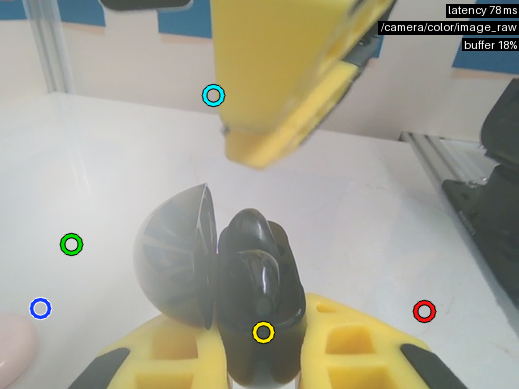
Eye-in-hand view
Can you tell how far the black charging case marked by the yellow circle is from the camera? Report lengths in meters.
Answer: approx. 0.06 m
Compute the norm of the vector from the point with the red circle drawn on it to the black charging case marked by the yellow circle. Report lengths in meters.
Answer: approx. 0.23 m
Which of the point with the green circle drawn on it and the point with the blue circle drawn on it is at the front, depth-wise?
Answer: the point with the blue circle drawn on it
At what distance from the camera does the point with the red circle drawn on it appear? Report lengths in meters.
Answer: approx. 0.24 m
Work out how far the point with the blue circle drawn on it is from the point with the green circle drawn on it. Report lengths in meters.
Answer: approx. 0.07 m
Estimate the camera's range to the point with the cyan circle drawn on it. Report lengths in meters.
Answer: approx. 0.65 m
